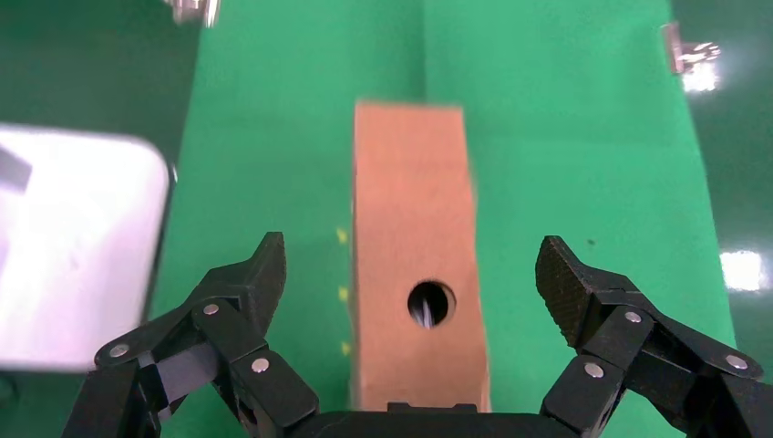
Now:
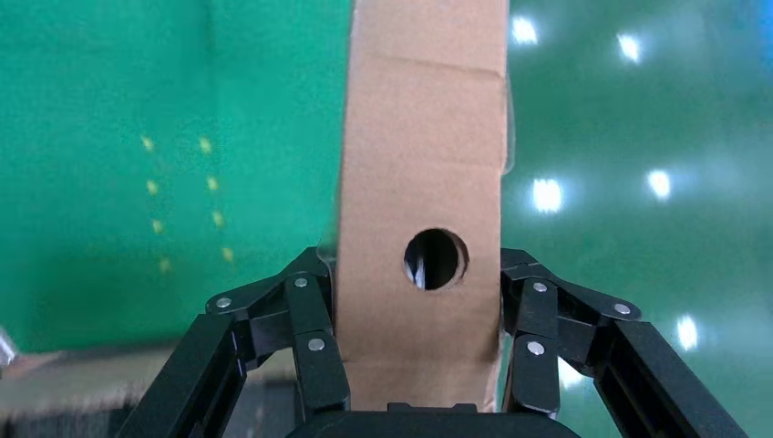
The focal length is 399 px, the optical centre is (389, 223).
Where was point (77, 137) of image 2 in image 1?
[265, 229]
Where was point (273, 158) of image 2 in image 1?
[498, 260]
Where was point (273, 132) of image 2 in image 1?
[500, 224]
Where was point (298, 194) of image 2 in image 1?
[534, 316]
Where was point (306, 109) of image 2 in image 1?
[544, 192]
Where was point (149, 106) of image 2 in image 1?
[346, 190]
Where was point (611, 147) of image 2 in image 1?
out of view
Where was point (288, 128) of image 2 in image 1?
[519, 218]
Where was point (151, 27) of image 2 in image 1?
[356, 95]
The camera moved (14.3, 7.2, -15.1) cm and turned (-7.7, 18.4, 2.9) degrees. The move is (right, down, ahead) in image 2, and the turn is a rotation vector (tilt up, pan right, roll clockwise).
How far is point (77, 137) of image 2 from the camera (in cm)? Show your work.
Match in image 1: (265, 229)
Lens distortion: small
With the camera's turn undone = (265, 229) rotated by (7.7, -18.4, -2.9) degrees = (100, 182)
Shift in y = 182 − 137 = 45 px
Pixels from centre = 182 − 223 = -41 px
Depth = (focal length × move down − pixels from centre × move ahead) ÷ shift = (399 × 7.2 − (-41) × (-15.1)) ÷ 45 = (2872.8 − 619.1) ÷ 45 = 2253.7 ÷ 45 = 50.1 cm
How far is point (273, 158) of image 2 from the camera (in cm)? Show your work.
Match in image 1: (498, 260)
Lens distortion: small
With the camera's turn undone = (498, 260) rotated by (7.7, -18.4, -2.9) degrees = (367, 203)
Shift in x = 367 − 273 = 94 px
Pixels from centre = 367 − 389 = -22 px
Depth = (focal length × move right − pixels from centre × move ahead) ÷ shift = (399 × 14.3 − (-22) × (-15.1)) ÷ 94 = (5705.7 − 332.2) ÷ 94 = 5373.5 ÷ 94 = 57.2 cm
